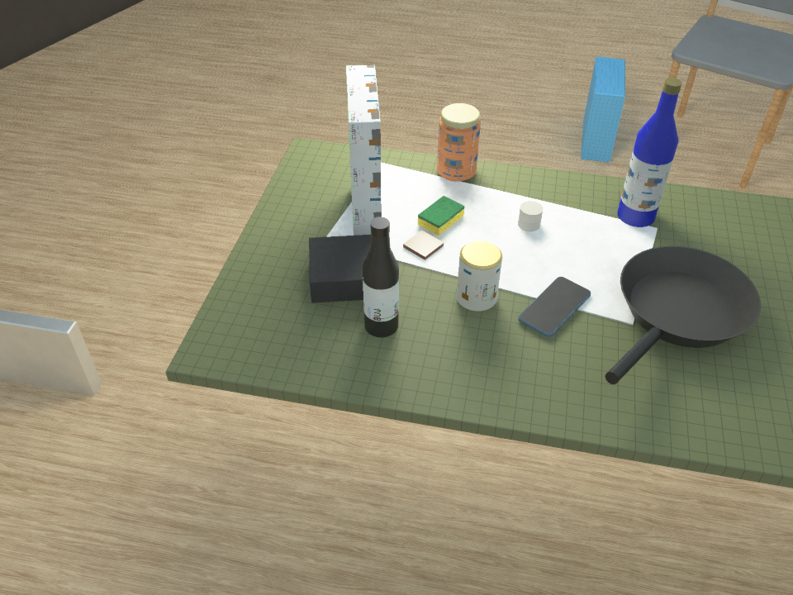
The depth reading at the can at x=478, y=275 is 1.33 metres.
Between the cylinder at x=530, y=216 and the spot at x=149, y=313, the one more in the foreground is the cylinder at x=530, y=216.
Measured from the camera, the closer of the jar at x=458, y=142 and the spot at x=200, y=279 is the jar at x=458, y=142.
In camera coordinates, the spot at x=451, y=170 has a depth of 1.65 metres.
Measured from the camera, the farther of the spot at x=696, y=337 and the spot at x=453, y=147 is the spot at x=453, y=147.
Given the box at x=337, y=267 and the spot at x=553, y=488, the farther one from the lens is the spot at x=553, y=488.
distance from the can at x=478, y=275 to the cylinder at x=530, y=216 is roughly 0.26 metres
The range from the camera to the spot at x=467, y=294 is 1.37 metres.
